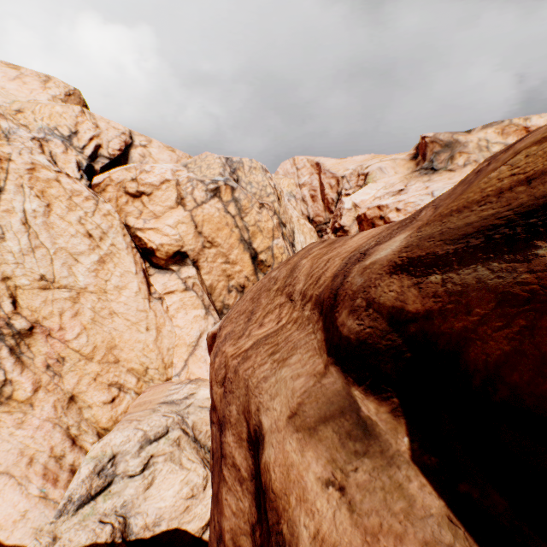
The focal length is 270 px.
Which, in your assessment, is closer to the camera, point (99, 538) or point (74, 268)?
point (99, 538)

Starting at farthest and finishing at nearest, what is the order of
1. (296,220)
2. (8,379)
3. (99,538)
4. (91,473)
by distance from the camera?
(296,220), (8,379), (91,473), (99,538)

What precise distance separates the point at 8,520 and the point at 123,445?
4.02 meters

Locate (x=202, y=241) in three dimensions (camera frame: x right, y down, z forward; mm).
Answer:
(-6715, -3052, 26047)

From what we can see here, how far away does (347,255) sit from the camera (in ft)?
16.2

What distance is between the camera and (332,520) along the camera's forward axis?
2.47m

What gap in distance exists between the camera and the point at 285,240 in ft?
110

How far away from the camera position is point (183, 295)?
77.3 ft

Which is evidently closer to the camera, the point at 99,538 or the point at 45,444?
the point at 99,538

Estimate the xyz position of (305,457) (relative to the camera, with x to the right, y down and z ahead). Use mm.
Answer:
(355, 2037, 3025)

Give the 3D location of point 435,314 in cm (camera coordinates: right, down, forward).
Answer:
(145, 37, 244)

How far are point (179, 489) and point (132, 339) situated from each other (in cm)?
990

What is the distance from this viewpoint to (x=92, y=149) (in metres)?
23.7

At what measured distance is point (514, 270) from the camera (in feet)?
6.12

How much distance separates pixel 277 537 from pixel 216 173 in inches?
1171

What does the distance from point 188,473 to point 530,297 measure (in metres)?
15.8

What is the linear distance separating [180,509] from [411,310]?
15418 mm

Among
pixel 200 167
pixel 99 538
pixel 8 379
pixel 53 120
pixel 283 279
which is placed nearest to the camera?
pixel 283 279

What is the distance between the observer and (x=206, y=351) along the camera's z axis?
70.6 feet

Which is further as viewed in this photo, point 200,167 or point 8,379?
point 200,167

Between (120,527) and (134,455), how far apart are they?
8.17 feet

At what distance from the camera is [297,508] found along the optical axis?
9.05 feet

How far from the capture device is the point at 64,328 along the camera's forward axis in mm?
16031
